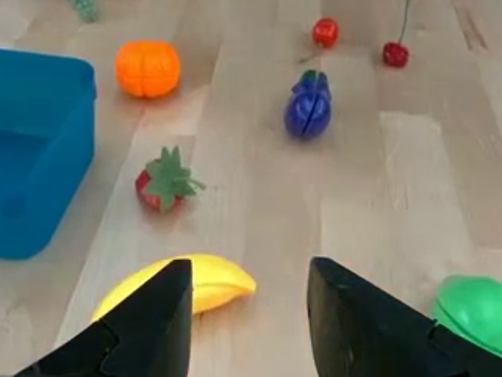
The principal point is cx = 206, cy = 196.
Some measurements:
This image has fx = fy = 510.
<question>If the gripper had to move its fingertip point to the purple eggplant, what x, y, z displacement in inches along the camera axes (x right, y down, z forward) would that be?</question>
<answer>2.4, -3.1, 10.0</answer>
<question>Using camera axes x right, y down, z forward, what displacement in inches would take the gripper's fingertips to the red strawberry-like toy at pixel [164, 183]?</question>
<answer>-1.4, -1.0, 8.1</answer>
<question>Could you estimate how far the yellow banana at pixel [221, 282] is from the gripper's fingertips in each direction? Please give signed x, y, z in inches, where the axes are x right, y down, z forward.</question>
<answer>-0.1, 1.0, 6.0</answer>
